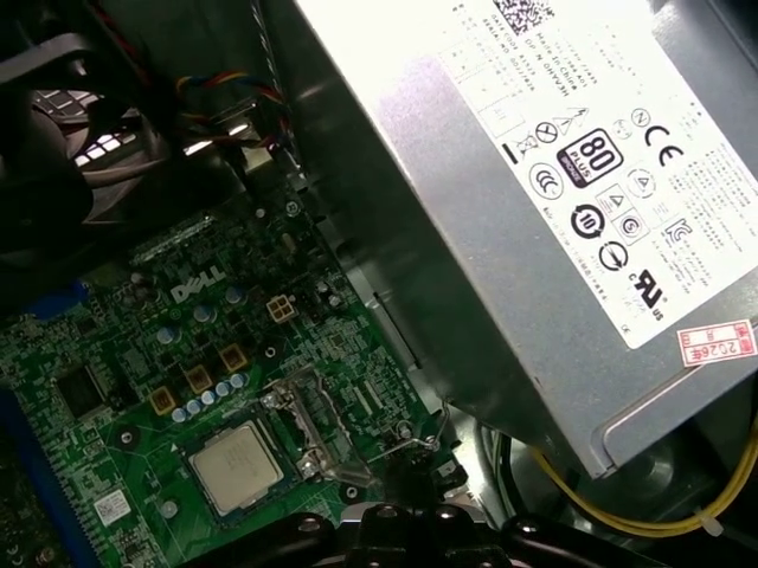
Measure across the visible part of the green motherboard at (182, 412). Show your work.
True size ≈ 15.9 cm
Edges: (57, 477), (369, 315)
Size in the image = sqrt((369 - 57)^2 + (477 - 315)^2) = 352 px
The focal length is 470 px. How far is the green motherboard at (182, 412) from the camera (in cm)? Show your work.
Distance from the camera = focal length * true size / size in the image = 470 * 15.9 / 352 = 21.2 cm
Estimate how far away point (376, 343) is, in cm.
22.7
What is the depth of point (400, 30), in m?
0.094
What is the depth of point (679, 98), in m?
0.095
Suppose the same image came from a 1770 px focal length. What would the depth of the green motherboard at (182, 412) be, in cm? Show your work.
Distance from the camera = focal length * true size / size in the image = 1770 * 15.9 / 352 = 80.0 cm
